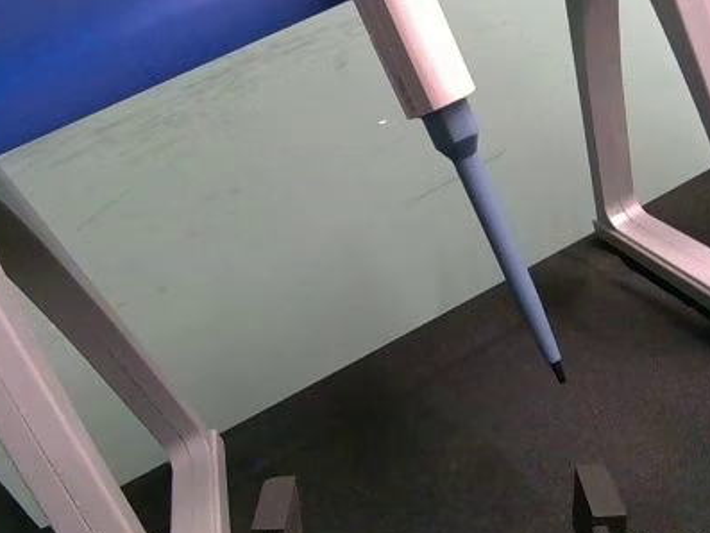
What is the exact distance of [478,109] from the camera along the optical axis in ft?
2.36

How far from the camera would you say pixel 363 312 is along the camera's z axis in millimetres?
772

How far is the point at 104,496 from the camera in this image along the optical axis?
0.26 m

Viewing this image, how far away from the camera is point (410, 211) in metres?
0.74

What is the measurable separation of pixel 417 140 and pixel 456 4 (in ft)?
0.46

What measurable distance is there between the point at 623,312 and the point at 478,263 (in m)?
0.42

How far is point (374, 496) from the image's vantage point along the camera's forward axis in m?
0.34

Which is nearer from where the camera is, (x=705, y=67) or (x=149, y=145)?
(x=705, y=67)

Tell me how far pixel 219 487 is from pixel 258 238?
14.03 inches

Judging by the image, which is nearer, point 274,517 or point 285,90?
point 274,517

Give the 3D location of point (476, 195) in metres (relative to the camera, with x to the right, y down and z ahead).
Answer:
(0.042, -0.025, 0.242)

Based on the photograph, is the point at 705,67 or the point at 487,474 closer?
the point at 705,67

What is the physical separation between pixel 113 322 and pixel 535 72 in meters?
0.54

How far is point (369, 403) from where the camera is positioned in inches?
15.61

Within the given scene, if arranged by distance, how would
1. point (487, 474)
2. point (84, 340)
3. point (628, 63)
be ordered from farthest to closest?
1. point (628, 63)
2. point (84, 340)
3. point (487, 474)

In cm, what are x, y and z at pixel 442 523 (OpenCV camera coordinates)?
(3.8, 10.9, 30.4)

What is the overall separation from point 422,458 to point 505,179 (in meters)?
0.47

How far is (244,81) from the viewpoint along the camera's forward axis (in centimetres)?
64.7

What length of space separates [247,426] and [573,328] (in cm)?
19.8

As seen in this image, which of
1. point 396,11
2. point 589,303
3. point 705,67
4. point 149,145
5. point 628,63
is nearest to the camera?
point 396,11

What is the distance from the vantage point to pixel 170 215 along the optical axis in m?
0.68

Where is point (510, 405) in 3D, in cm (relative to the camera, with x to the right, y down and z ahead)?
(7.7, 6.8, 34.6)

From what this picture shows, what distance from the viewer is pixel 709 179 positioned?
0.43 m
